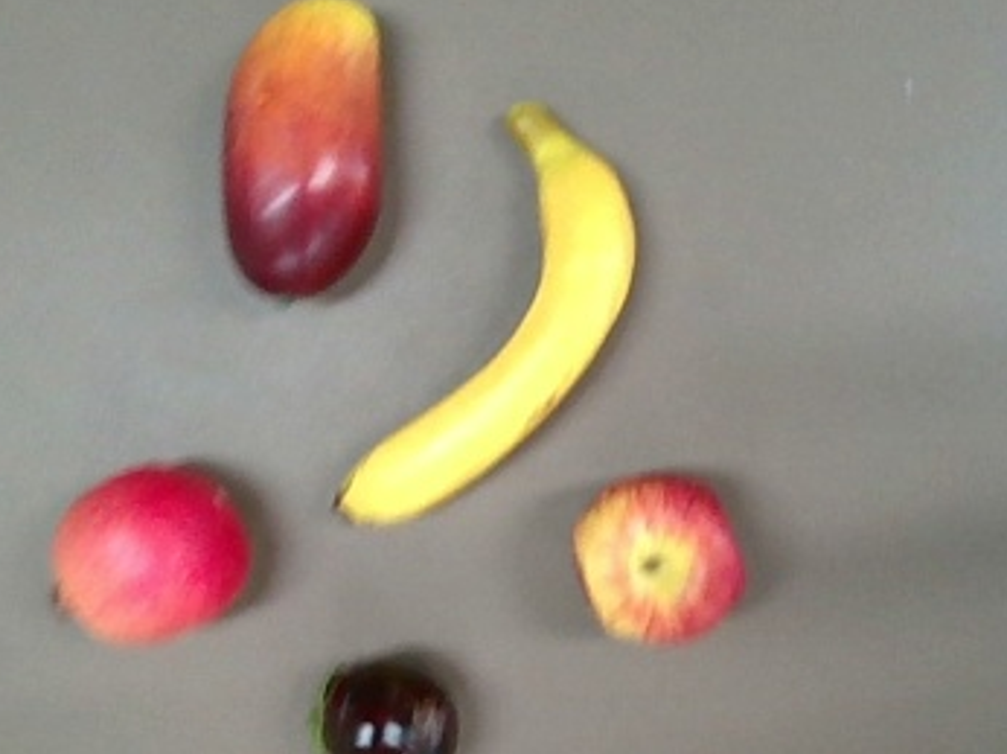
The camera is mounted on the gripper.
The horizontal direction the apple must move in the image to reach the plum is left.
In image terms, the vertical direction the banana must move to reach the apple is down.
